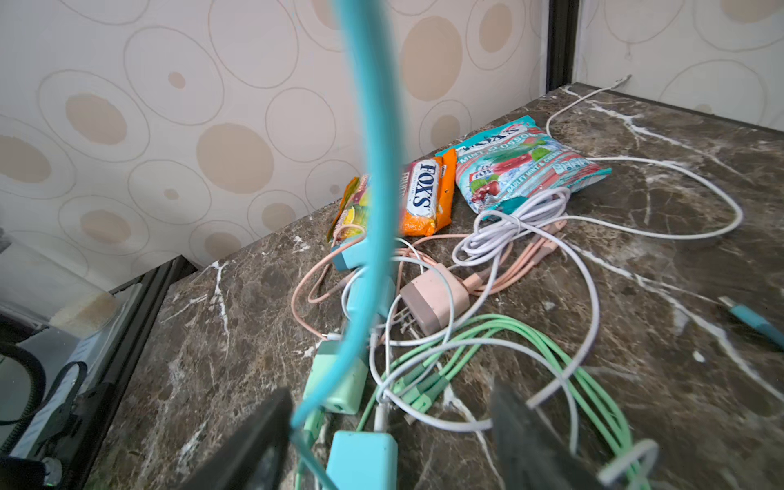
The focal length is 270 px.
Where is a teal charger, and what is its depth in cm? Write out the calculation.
Pixel: (363, 453)
Opposite edges: (328, 460), (396, 462)
Size in the image = √((396 - 328)² + (462 - 460)²) = 68 px
Actual size ≈ 4.3 cm
Depth = focal length · actual size / size in the image = 270 · 4.3 / 68 = 17.1 cm
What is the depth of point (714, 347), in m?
0.17
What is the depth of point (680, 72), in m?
0.34
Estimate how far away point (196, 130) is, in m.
0.39
